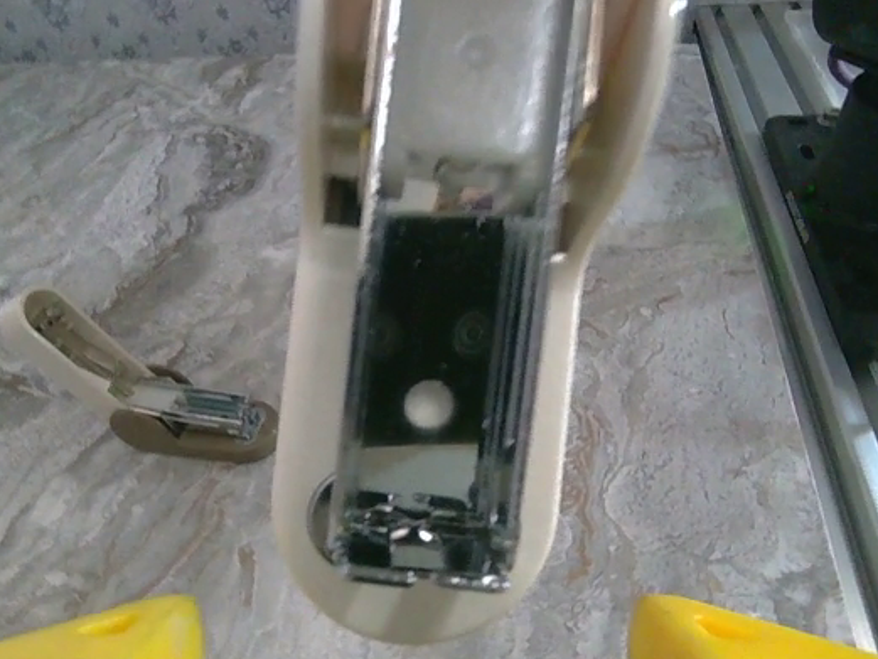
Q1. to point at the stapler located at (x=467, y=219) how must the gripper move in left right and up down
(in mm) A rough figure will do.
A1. 5 millimetres right, 57 millimetres up

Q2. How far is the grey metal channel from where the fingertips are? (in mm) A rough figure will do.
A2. 240 millimetres

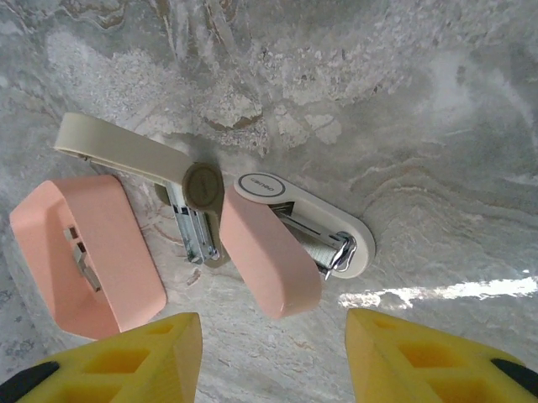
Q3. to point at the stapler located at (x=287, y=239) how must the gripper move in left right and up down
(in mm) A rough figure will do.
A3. 5 millimetres right, 9 millimetres up

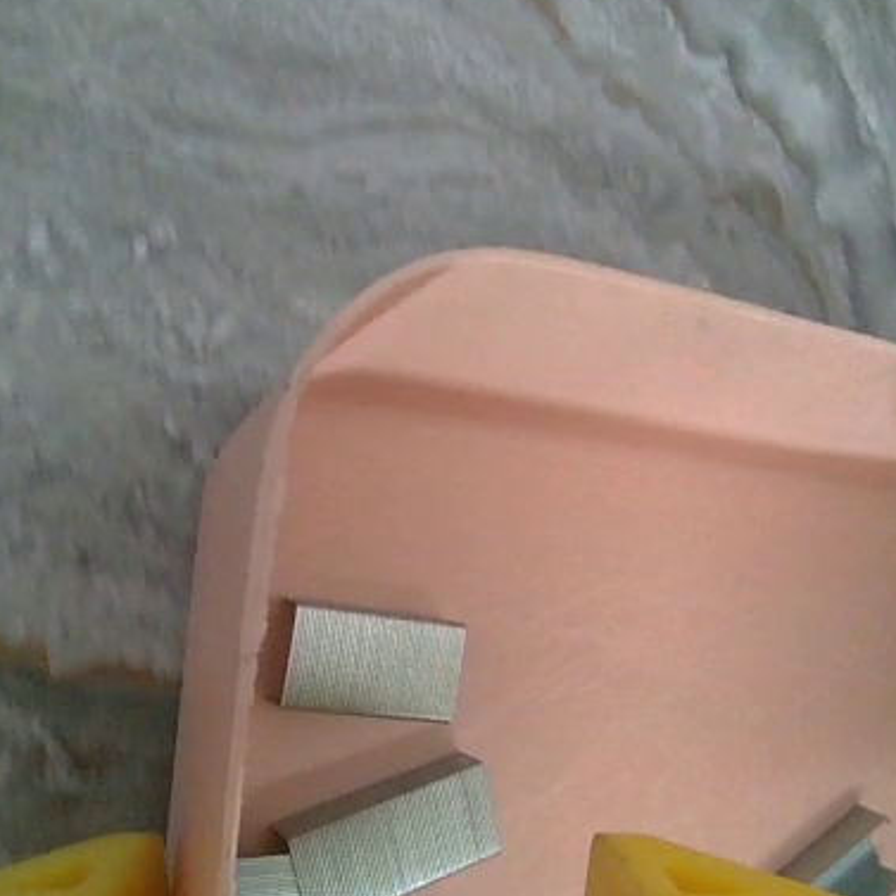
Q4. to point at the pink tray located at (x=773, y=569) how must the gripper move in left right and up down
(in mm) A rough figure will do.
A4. 61 millimetres right, 5 millimetres up

